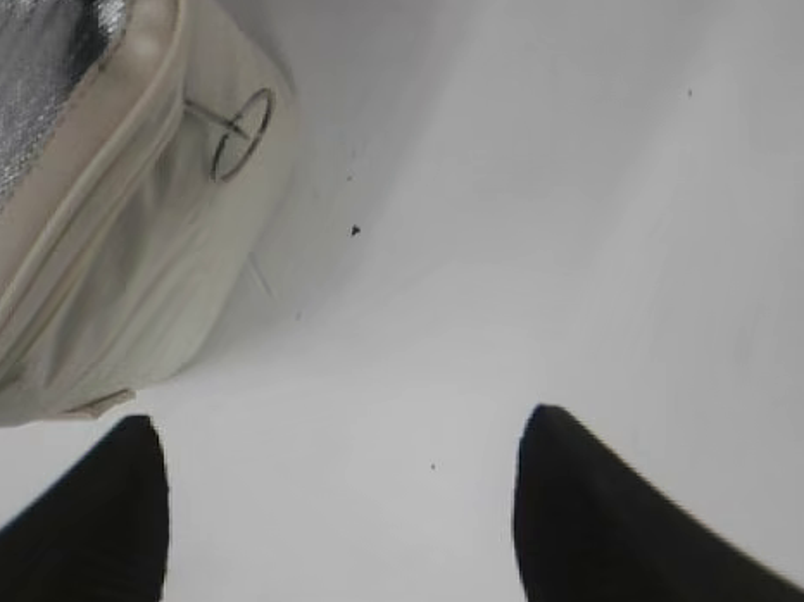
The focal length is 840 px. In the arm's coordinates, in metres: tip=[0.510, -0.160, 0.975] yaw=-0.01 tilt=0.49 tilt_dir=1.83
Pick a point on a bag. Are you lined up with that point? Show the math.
Bag: pixel (42, 175)
Where the gripper would land: (404, 398)
Gap right in the image ≈ -0.066 m
Gap up in the image ≈ 0.054 m
Image right, in the arm's axes = (cos(yaw), sin(yaw)) = (cos(-0.01), sin(-0.01)) = (1.000, -0.010)
Image up, in the arm's axes = (-sin(yaw), cos(yaw)) = (0.010, 1.000)
Move = gap right × image right + gap up × image up = -0.066 × (1.000, -0.010) + 0.054 × (0.010, 1.000) = (-0.065, 0.055) m
New position = tip + move = (0.510, -0.160) + (-0.065, 0.055) = (0.445, -0.105) m
Distance to move = √((-0.065)² + 0.055²) = 0.085 m
Lined up (within 0.02 m)? 0.085 ≥ 0.02, so no
